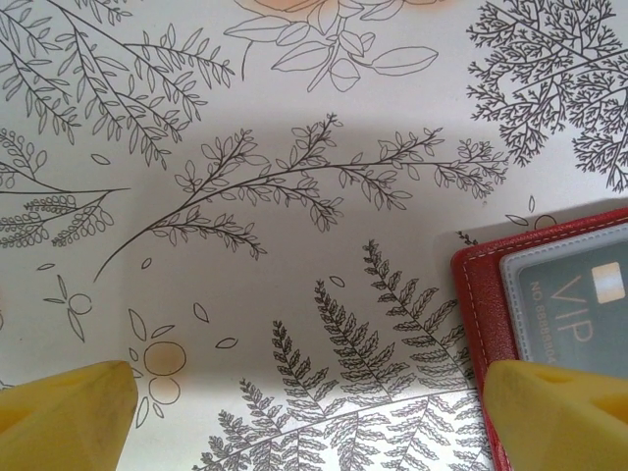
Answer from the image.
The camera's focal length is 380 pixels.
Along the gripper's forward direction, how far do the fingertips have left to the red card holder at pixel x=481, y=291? 25 millimetres.
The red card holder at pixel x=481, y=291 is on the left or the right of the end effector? Right.
